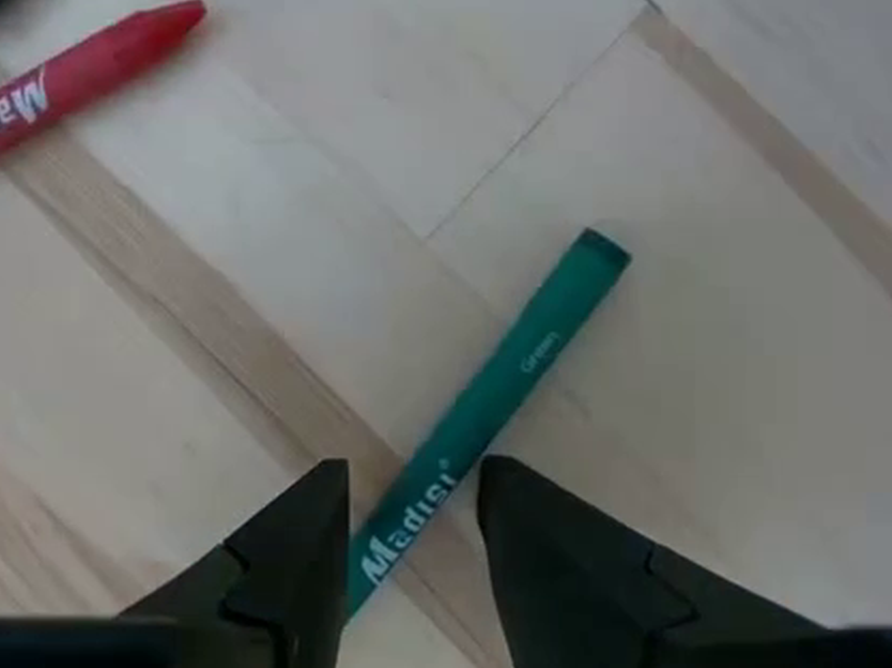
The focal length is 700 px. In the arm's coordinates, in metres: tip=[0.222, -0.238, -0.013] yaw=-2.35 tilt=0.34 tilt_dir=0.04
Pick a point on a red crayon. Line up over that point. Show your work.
Red crayon: at (99, 65)
Spot straight below the gripper: (421, 491)
Gap right in the image ~ -0.049 m
Gap up in the image ~ 0.065 m
Image right, in the arm's axes = (cos(yaw), sin(yaw)) = (cos(-2.35), sin(-2.35)) = (-0.703, -0.711)
Image up, in the arm's axes = (-sin(yaw), cos(yaw)) = (0.711, -0.703)
Move = gap right * image right + gap up * image up = -0.049 * (-0.703, -0.711) + 0.065 * (0.711, -0.703) = (0.081, -0.011) m
New position = tip + move = (0.222, -0.238) + (0.081, -0.011) = (0.303, -0.249) m
Length of the move = sqrt(0.081**2 + (-0.011)**2) = 0.082 m
Lined up before moving (within 0.02 m)? 0.082 >= 0.02, so no
